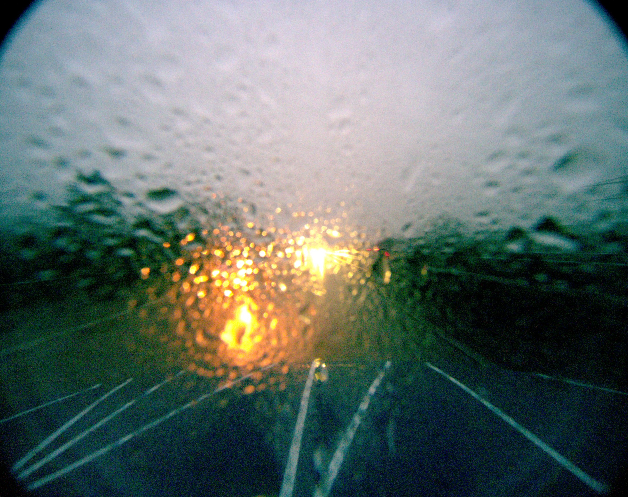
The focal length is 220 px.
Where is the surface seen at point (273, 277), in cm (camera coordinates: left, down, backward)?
(243, 152, -1279)

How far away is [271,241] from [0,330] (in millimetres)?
59144

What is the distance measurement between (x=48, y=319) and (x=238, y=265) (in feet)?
17.0

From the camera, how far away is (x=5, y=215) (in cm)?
1659

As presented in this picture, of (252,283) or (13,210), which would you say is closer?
(252,283)

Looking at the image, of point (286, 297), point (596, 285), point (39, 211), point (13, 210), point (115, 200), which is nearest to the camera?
point (596, 285)

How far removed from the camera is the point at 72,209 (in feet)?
117

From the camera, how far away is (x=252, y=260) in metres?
9.05

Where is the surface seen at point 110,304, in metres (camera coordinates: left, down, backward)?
(6.82, 1.80, -7.35)

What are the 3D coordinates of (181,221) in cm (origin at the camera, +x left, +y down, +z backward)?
(1764, -384, -2900)

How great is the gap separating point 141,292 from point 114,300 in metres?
1.60

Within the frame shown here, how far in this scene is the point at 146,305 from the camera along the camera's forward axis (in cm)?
716

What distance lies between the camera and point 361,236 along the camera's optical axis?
3.65 metres

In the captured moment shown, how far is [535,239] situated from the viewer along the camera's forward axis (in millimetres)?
23191

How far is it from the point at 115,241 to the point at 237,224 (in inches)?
1060

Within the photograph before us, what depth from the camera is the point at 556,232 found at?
19.6 meters

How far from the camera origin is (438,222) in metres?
64.5

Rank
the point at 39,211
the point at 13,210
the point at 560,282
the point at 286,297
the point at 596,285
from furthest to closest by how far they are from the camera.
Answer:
the point at 39,211
the point at 13,210
the point at 286,297
the point at 560,282
the point at 596,285

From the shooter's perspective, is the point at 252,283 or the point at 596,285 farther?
the point at 252,283

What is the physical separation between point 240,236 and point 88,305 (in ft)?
119

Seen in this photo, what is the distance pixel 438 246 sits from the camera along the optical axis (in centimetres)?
3712

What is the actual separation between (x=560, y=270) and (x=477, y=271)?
132 centimetres

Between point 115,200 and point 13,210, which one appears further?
point 115,200
